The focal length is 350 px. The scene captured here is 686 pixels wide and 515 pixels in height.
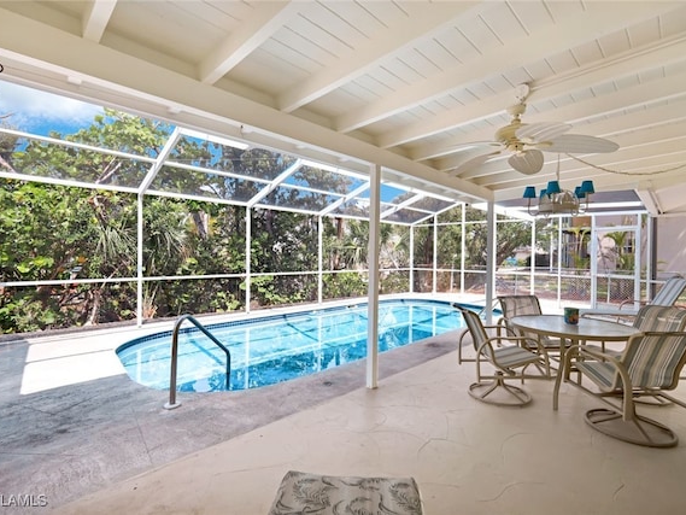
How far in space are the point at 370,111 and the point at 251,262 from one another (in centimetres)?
646

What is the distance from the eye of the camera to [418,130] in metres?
3.55

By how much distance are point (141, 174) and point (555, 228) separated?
10.7 m

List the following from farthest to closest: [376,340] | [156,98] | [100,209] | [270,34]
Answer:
[100,209] → [376,340] → [156,98] → [270,34]

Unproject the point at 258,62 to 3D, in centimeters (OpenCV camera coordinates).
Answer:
(-60, -138, 249)

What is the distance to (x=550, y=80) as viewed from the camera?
2607mm

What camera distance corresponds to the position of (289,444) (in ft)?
8.91

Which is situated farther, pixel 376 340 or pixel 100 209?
pixel 100 209

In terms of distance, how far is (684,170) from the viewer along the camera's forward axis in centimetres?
487

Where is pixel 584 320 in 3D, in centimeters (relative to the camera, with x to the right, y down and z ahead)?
(287, 75, 410)

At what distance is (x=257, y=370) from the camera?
219 inches

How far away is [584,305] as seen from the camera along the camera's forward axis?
937 cm

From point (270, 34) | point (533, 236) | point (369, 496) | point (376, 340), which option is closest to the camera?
point (369, 496)

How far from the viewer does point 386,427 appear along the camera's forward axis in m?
2.97

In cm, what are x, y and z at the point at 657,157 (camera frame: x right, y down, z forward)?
(417, -132, 454)

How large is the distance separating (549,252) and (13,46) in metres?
11.6

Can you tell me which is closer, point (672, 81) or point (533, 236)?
point (672, 81)

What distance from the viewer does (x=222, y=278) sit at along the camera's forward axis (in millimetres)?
8189

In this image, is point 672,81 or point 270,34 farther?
point 672,81

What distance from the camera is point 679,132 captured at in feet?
11.7

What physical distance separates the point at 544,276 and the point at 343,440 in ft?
31.4

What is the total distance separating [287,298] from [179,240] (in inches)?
123

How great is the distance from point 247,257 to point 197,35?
21.1ft
